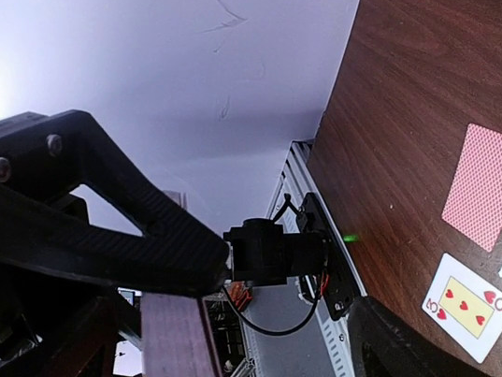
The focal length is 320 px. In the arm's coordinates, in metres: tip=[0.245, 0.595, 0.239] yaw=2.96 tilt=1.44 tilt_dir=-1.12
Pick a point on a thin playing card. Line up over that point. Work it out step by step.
Thin playing card: at (490, 164)
Going straight down, the gripper lands at: (233, 320)
Gap right in the picture: about -0.022 m (as if seen from straight overhead; perspective puts the point's pixel right of the landing spot)
Gap up in the picture: about 0.083 m
Picture right, in the arm's axes = (cos(yaw), sin(yaw)) = (cos(2.96), sin(2.96)) = (-0.984, 0.181)
Picture up, in the arm's axes = (-sin(yaw), cos(yaw)) = (-0.181, -0.984)
Move = gap right * picture right + gap up * picture up = -0.022 * (-0.984, 0.181) + 0.083 * (-0.181, -0.984) = (0.007, -0.086) m
New position = tip + move = (0.245, 0.595) + (0.007, -0.086) = (0.252, 0.509) m
Distance to move = sqrt(0.007^2 + (-0.086)^2) = 0.086 m
Lined up before moving (within 0.02 m)? 0.086 >= 0.02, so no
